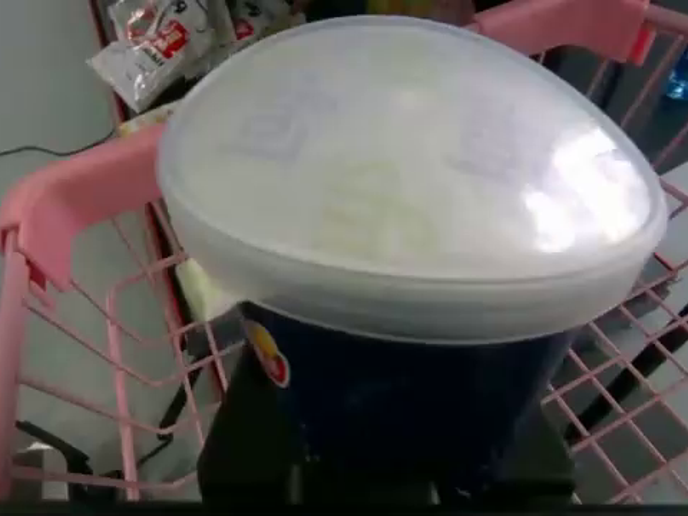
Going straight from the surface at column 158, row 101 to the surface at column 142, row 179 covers 0.432 meters.
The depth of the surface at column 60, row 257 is 0.178 meters.
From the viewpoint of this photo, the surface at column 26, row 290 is 0.156 meters away.
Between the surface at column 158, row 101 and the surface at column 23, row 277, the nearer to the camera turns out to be the surface at column 23, row 277.
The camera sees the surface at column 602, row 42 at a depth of 0.239 meters.
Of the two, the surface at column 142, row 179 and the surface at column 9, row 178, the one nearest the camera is the surface at column 142, row 179.
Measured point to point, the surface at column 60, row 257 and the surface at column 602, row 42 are 0.270 meters apart.
